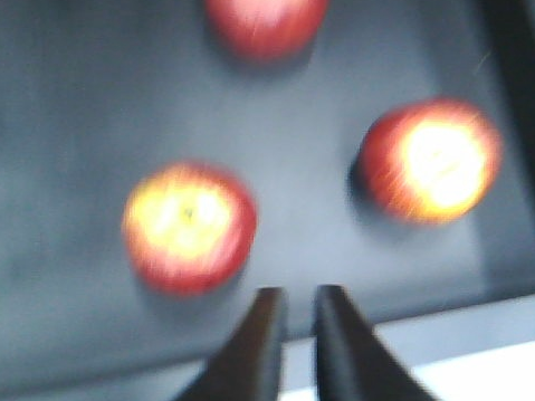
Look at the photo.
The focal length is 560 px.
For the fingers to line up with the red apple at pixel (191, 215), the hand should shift 5.2 cm left.
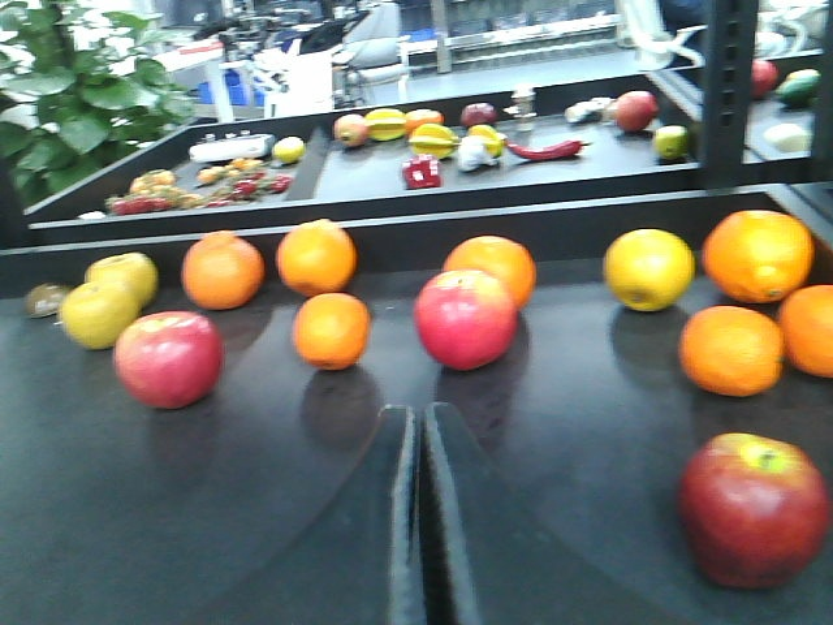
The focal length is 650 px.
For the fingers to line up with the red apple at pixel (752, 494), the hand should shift 18.1 cm right.
